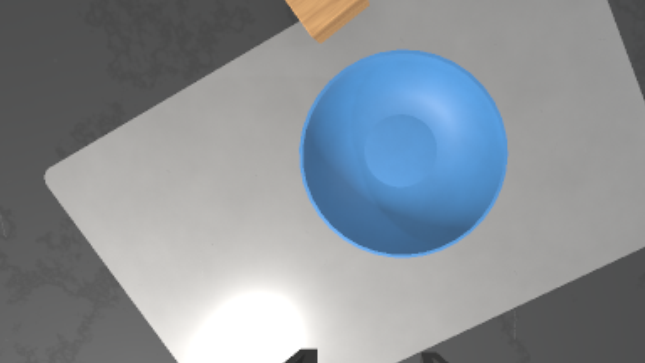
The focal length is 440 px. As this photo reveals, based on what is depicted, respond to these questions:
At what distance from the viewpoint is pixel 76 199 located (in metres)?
0.474

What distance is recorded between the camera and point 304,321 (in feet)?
1.532

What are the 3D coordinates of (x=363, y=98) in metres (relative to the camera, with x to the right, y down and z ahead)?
(0.040, -0.074, 0.399)

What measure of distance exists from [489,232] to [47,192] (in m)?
0.440

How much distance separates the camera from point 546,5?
1.234 feet

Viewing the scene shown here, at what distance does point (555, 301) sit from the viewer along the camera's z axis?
16.73 inches

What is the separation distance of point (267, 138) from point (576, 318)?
370 mm

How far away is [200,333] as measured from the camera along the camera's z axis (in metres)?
0.486

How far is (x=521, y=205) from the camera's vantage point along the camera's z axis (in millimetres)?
411

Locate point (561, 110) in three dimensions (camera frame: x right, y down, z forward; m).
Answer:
(0.227, -0.067, 0.390)

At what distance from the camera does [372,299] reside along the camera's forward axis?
45.2 centimetres

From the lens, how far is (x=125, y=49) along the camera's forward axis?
439 mm
